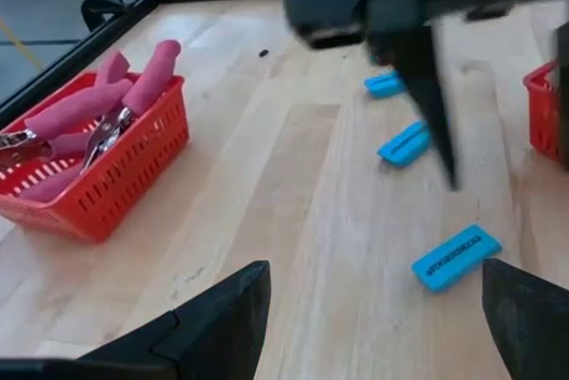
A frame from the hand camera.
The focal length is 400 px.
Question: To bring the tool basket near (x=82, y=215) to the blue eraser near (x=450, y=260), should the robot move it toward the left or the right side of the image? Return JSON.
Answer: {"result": "right"}

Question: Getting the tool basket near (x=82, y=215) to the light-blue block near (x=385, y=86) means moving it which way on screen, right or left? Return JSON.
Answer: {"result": "right"}

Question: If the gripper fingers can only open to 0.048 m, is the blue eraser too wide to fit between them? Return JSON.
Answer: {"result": false}

